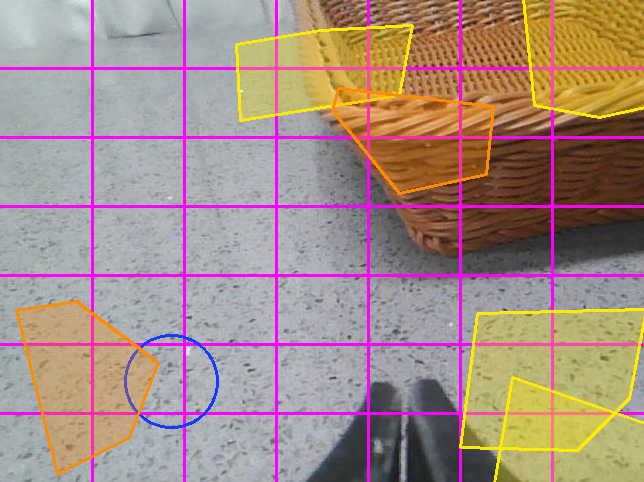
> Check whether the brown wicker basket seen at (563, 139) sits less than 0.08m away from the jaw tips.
no
